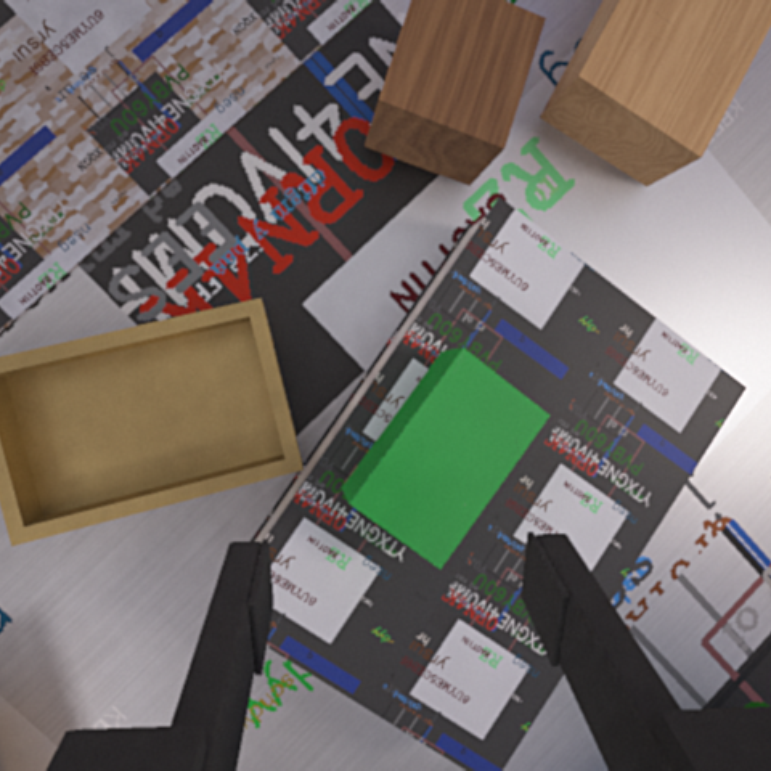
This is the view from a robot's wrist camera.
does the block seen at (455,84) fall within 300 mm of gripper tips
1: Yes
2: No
1
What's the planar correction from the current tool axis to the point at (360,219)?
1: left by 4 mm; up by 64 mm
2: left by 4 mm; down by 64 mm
1
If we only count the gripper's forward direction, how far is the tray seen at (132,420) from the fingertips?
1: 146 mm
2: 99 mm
2
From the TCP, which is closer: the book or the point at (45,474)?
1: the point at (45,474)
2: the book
2
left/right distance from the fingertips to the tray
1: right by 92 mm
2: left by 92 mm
2
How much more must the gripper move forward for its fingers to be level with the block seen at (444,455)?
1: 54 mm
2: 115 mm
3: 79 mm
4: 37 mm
1
